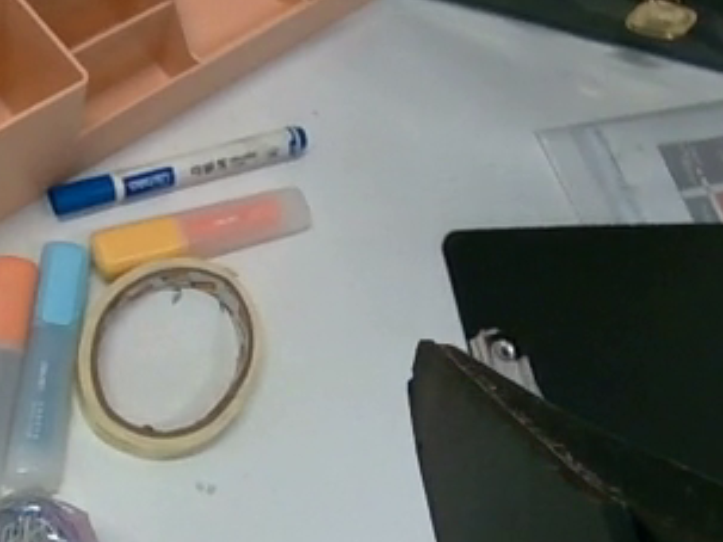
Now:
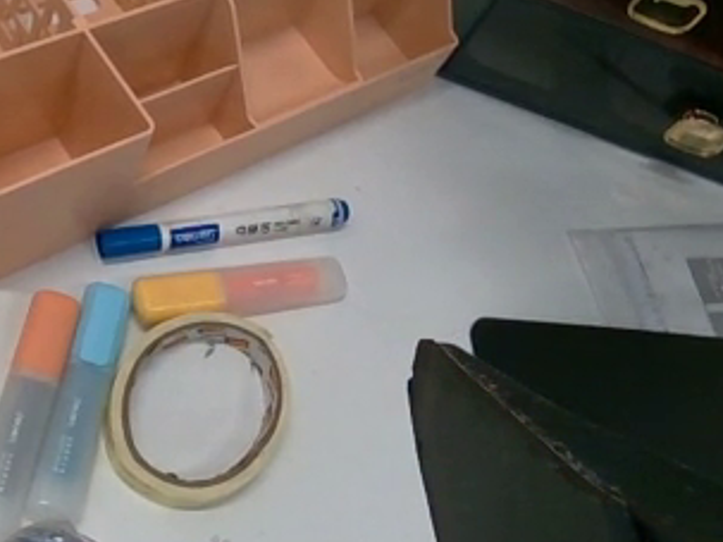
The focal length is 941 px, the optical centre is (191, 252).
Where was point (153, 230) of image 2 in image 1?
[106, 180]
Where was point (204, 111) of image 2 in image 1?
[146, 50]
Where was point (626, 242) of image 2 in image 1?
[595, 136]
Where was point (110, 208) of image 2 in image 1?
[60, 163]
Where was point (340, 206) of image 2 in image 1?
[296, 133]
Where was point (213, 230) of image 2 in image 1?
[167, 173]
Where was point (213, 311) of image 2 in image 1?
[175, 257]
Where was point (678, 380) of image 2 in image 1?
[658, 271]
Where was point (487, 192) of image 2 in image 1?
[449, 101]
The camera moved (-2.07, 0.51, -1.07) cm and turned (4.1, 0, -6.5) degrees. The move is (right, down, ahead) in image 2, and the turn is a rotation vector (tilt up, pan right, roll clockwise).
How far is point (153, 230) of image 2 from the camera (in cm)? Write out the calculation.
In image 1: (106, 180)
Lens distortion: small
With the camera's turn undone = (106, 180) rotated by (-4.1, 0, 6.5) degrees = (111, 238)
Parallax in x = 111 - 153 = -42 px
Pixels from centre = 111 - 191 = -80 px
Depth = (focal length · move right - pixels from centre · move ahead) / parallax = (941 · (-2.07) - (-80) · (-1.07)) / (-42) = (-1947.87 - 85.6) / (-42) = -2033.47 / (-42) = 48.4 cm
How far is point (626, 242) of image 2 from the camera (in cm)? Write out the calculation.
In image 1: (595, 136)
Lens distortion: small
With the camera's turn undone = (595, 136) rotated by (-4.1, 0, 6.5) degrees = (600, 250)
Parallax in x = 600 - 626 = -26 px
Pixels from centre = 600 - 191 = 409 px
Depth = (focal length · move right - pixels from centre · move ahead) / parallax = (941 · (-2.07) - 409 · (-1.07)) / (-26) = (-1947.87 - (-437.63)) / (-26) = -1510.24 / (-26) = 58.1 cm
